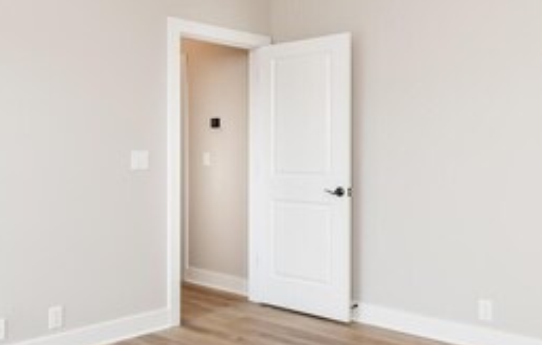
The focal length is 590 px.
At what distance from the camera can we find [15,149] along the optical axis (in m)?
3.39

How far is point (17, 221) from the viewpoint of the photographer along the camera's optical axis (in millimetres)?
3408

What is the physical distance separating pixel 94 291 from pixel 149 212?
2.20 ft

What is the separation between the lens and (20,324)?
3.42m

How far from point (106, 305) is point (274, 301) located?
151 cm

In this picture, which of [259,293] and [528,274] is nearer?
[528,274]

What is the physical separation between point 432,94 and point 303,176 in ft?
3.80

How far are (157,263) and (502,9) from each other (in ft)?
9.45

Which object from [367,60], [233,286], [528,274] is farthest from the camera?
[233,286]

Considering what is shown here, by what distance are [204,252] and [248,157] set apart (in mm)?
1159

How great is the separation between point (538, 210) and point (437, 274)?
2.63 feet

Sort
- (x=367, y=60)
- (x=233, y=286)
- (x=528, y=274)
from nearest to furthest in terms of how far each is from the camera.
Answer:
(x=528, y=274), (x=367, y=60), (x=233, y=286)

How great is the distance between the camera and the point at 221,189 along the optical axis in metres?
5.55

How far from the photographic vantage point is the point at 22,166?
11.2 feet

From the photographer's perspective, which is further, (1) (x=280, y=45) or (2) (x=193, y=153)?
(2) (x=193, y=153)

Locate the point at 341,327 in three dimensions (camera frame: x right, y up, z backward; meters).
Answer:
(0.51, -1.15, -4.38)

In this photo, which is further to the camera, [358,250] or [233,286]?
[233,286]

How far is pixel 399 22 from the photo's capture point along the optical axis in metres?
4.31

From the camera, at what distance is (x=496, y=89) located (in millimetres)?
3870

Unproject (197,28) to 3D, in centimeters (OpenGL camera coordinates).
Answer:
(-57, 109, -442)

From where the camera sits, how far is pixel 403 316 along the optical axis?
429cm

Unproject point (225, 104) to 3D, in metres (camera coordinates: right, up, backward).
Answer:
(-0.44, 0.63, -5.48)

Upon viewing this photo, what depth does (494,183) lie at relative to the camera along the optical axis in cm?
388
